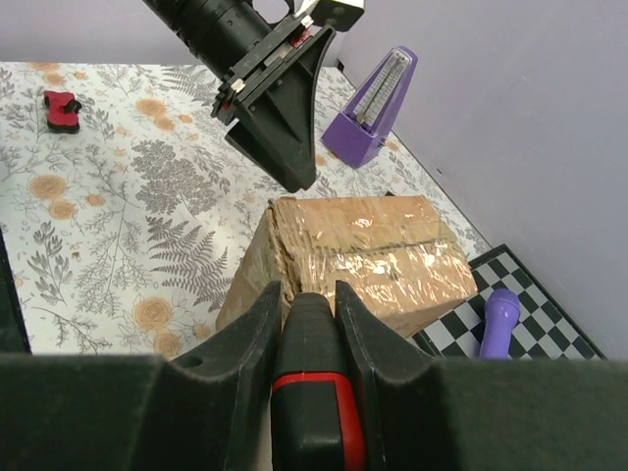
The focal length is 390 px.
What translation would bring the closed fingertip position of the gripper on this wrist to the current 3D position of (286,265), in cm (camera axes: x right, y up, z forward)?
(-1.8, 0.2, 11.7)

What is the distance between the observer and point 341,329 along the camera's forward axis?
10.3 cm

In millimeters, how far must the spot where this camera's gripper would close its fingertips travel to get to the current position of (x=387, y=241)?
173

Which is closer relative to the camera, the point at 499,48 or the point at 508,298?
the point at 508,298

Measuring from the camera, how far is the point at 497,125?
696 mm

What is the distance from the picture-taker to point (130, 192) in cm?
51.0

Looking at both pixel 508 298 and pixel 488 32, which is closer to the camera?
pixel 508 298

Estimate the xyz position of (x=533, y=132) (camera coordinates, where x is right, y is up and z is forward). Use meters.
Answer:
(0.373, 0.182, 0.652)

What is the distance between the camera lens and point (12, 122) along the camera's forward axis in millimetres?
509

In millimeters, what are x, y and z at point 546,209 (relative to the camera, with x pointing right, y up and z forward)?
(402, 53, 663)

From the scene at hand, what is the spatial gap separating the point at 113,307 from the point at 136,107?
35.0cm

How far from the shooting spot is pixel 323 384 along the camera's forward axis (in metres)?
0.080

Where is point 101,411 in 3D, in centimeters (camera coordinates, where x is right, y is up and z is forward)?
(-1.7, -1.4, 3.1)

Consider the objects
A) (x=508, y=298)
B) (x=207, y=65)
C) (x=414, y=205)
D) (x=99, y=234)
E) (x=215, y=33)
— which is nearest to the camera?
(x=215, y=33)

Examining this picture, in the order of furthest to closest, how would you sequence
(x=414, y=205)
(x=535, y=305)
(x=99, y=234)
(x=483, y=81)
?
(x=483, y=81)
(x=535, y=305)
(x=99, y=234)
(x=414, y=205)

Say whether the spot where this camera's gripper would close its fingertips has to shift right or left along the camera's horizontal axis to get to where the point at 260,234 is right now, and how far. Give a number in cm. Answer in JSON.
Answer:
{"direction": "left", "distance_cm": 4.0}

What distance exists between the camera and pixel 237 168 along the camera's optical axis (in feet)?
2.002

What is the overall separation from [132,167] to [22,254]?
0.597 ft

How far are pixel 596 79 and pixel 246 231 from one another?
561 millimetres

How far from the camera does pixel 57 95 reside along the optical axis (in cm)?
53.7

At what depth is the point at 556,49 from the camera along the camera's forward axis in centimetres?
59.7

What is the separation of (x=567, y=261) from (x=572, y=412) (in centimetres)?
74.6

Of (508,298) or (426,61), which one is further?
(426,61)

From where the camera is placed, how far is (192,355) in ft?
0.256

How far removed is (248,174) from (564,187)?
51.9cm

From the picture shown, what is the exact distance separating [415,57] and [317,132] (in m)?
0.220

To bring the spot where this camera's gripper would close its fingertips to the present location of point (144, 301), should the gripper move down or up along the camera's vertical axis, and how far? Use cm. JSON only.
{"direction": "down", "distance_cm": 5.1}
